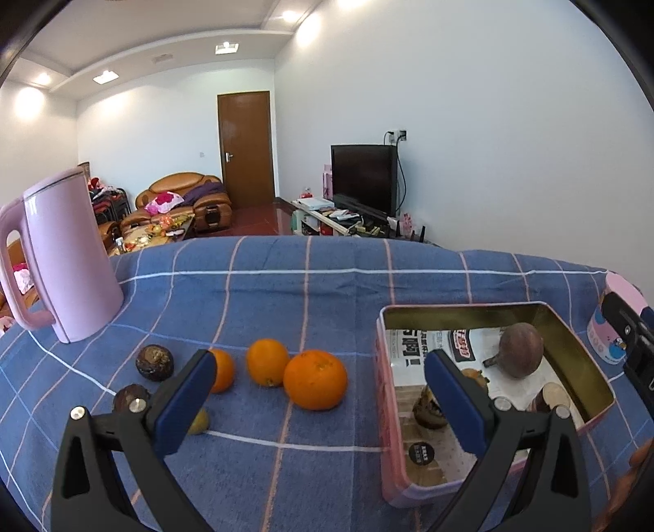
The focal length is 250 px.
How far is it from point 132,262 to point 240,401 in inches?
11.85

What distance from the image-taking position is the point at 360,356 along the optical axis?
21.6cm

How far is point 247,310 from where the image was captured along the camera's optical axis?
10.17 inches

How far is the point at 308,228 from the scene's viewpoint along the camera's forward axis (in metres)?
2.198

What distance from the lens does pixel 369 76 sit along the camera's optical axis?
4.527 feet

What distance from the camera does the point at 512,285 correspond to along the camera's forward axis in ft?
0.758

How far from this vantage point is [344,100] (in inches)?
69.41

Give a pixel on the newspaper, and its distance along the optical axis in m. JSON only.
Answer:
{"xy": [433, 340], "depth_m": 0.215}

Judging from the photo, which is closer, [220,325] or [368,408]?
[368,408]

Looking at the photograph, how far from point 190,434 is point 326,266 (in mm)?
207

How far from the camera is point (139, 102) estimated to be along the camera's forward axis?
2.436 metres

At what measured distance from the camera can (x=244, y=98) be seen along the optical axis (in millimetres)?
3203

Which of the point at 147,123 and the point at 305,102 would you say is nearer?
the point at 305,102

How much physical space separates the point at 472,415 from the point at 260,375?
0.504 feet

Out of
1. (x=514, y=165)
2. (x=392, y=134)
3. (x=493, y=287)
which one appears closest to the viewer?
(x=493, y=287)

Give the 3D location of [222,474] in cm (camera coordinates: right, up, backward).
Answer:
(-6.3, -12.7, -11.7)

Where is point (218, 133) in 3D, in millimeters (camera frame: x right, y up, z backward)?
(-1627, 2367, -3303)

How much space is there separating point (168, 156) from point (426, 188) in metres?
3.789

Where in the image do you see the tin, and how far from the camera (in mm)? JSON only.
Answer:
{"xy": [466, 311], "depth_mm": 206}
